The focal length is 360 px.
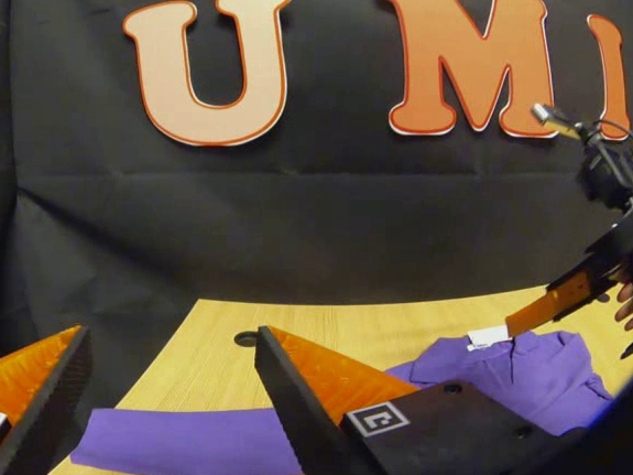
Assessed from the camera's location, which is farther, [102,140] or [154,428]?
[102,140]

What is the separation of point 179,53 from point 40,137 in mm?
384

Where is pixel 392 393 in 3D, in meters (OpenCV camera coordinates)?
(0.030, 0.058, 0.106)

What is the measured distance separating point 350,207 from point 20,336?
2.639 feet

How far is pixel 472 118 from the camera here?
540 mm

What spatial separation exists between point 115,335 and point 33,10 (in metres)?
0.890

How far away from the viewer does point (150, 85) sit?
0.531 metres

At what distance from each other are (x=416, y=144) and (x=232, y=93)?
13.13 inches

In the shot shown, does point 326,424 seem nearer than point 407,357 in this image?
Yes

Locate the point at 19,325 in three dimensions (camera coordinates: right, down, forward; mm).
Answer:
(-653, 279, 589)

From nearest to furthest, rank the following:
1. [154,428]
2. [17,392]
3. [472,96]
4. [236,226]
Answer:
[17,392], [154,428], [472,96], [236,226]

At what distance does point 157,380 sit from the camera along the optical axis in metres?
0.442

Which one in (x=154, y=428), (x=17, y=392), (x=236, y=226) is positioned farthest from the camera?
(x=236, y=226)

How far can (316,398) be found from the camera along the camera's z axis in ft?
0.341

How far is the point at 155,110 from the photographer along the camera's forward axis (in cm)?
55.5

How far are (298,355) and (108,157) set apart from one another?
25.63 inches

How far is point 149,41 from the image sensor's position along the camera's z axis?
0.492 meters

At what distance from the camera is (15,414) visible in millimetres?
60

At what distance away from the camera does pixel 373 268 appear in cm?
70.2

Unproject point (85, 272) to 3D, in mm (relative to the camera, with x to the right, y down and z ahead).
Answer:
(-505, 109, 666)

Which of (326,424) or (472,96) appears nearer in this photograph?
(326,424)

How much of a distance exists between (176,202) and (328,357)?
0.591 metres

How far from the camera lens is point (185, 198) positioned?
636 mm
